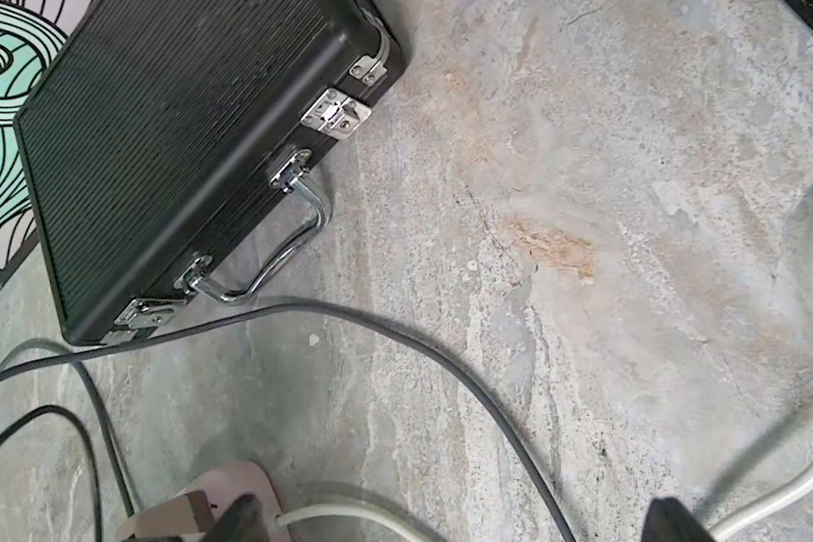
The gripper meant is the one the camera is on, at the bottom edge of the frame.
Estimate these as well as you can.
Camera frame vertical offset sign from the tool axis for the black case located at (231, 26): up
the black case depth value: 36 cm
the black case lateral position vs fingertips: left by 14 cm
